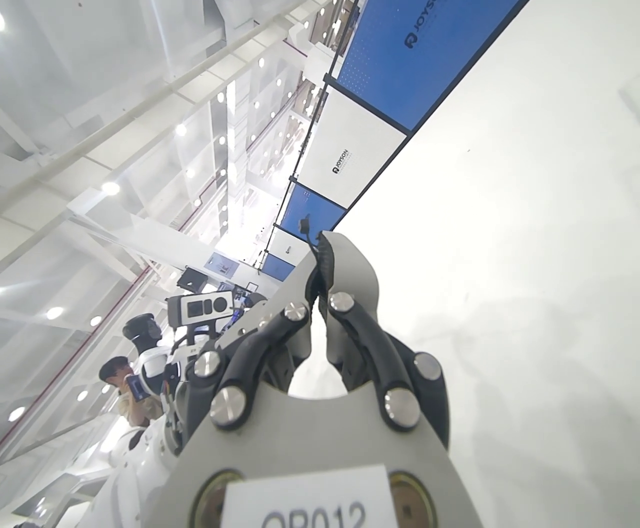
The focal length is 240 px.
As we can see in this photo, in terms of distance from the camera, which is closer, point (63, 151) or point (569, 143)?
point (569, 143)

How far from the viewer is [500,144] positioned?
0.676 feet

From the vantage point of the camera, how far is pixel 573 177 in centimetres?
13.1

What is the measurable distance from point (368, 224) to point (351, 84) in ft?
6.973

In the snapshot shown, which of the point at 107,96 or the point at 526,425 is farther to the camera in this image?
the point at 107,96

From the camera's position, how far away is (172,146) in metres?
5.528

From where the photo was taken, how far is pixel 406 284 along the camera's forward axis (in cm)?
23.7

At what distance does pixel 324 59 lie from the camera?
7005 millimetres

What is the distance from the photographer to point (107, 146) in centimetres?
449.0

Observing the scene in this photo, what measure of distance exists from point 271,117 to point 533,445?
8841 mm

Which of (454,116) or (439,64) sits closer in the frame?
(454,116)

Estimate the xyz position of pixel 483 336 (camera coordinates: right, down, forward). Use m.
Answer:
(0.095, 0.050, 0.135)

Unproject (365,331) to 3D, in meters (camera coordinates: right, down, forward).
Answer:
(0.015, 0.027, 0.079)

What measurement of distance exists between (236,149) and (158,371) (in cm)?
669.6

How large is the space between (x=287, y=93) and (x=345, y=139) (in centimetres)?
675.6

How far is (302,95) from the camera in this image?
750.0 centimetres

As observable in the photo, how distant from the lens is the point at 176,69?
204.32 inches

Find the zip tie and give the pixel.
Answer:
[302,223]
